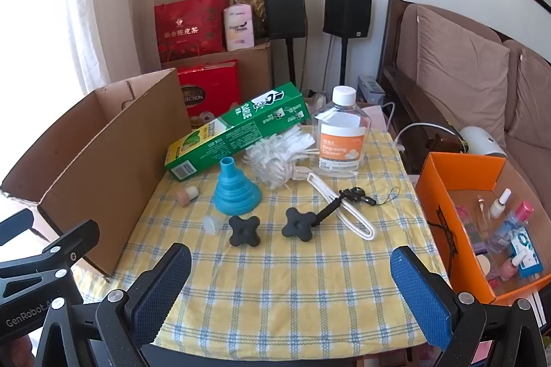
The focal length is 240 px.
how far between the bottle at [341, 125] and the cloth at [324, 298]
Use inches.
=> 8.2 inches.
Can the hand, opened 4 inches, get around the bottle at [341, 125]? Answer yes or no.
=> Yes.
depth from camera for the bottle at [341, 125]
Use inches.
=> 11.8 inches.
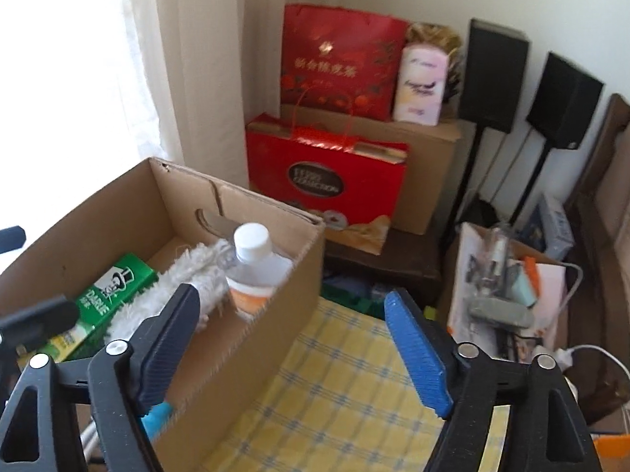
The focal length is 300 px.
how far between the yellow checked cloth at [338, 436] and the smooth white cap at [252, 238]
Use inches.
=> 8.5 inches.
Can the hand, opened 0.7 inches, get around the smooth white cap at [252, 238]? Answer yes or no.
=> No.
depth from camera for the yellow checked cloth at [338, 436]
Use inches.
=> 9.0 inches.
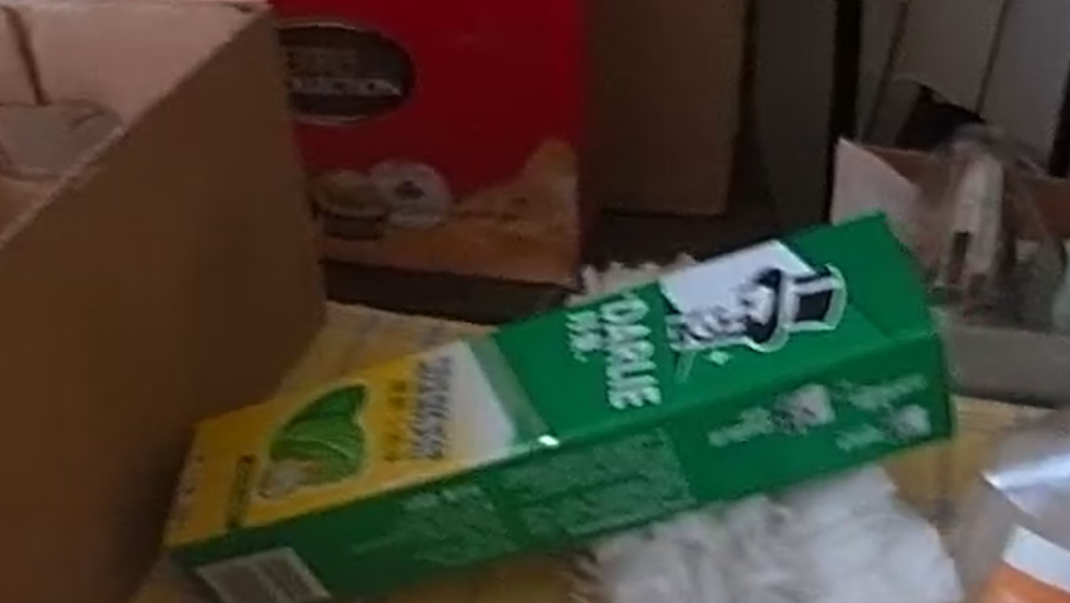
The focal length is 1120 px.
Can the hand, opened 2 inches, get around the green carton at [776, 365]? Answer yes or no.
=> No.
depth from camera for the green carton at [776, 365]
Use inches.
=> 11.3 inches.
